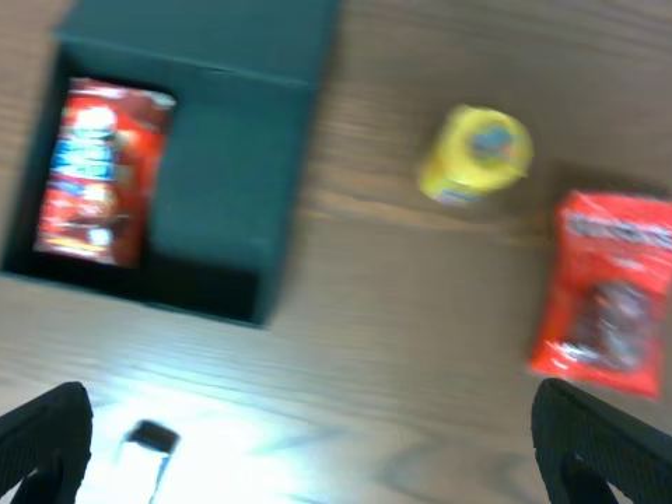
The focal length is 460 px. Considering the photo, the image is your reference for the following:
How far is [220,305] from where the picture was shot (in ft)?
1.269

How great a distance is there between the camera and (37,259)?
33.3 centimetres

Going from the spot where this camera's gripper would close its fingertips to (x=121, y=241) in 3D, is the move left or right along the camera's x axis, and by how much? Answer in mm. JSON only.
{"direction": "left", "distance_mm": 163}

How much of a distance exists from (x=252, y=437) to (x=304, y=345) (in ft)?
0.293

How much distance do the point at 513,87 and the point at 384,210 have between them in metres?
0.169

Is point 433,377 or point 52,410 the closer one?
point 52,410

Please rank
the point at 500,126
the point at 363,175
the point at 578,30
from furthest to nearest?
1. the point at 578,30
2. the point at 363,175
3. the point at 500,126

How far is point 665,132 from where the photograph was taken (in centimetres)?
44.0

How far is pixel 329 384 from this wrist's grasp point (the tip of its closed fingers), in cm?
30.8

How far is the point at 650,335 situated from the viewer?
39.4cm

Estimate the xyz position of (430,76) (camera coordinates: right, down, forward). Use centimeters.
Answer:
(8.7, -16.3, 42.6)

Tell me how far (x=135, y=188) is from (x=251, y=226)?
101 mm

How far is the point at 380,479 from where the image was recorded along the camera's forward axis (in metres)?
0.388

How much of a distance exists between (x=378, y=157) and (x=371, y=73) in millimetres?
80

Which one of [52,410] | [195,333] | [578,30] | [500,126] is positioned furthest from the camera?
[578,30]

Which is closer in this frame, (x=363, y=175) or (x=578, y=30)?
(x=363, y=175)

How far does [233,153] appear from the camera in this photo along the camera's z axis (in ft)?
1.312

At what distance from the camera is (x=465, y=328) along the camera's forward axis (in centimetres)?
40.7

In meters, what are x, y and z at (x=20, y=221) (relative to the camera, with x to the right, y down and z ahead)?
(-0.226, -0.022, 0.308)

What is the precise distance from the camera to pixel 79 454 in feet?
0.297

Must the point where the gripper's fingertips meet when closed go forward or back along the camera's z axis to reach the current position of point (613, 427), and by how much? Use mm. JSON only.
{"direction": "back", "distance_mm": 21}

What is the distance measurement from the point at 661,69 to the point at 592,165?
118mm

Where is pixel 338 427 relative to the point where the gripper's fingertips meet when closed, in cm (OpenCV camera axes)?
(0.8, 11.6, 29.5)

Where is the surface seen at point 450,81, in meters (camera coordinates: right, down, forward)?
(0.105, -0.158, 0.427)

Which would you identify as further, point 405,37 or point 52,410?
point 405,37

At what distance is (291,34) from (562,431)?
1.150 ft

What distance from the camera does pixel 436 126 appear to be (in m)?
0.422
